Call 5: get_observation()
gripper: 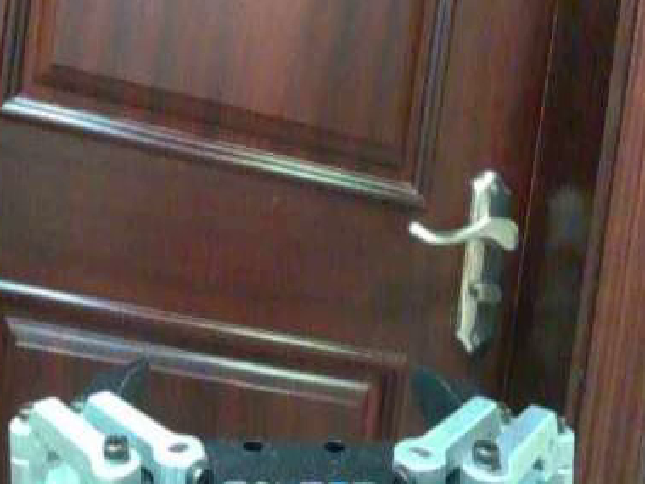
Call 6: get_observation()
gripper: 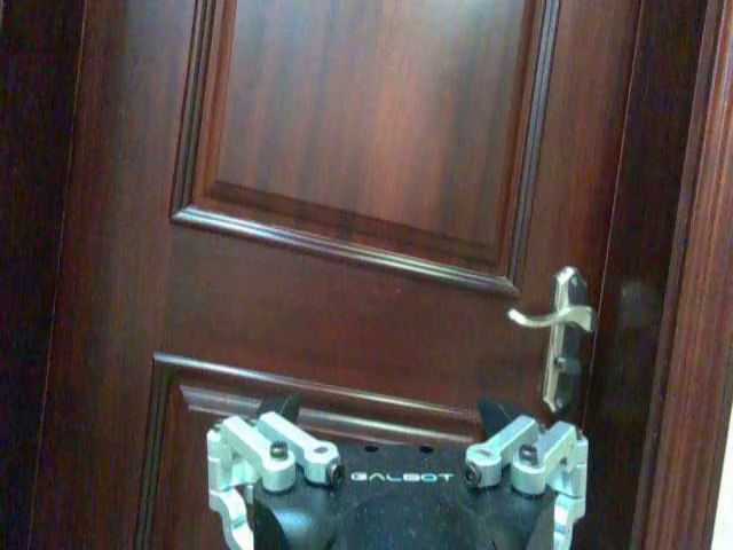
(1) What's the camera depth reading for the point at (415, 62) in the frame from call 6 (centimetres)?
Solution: around 47.3 cm
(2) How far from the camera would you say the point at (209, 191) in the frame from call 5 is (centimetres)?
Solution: around 56.1 cm
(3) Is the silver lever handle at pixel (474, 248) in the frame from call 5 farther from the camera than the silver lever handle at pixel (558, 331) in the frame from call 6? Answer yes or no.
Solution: yes
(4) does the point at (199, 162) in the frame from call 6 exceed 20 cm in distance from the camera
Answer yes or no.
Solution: yes
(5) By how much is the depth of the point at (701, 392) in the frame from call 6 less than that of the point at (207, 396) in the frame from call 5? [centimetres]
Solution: 18.4 cm
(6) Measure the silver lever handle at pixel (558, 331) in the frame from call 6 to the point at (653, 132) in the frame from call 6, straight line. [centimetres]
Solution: around 21.7 cm
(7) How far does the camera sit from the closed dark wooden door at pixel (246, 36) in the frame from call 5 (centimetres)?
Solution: around 55.1 cm
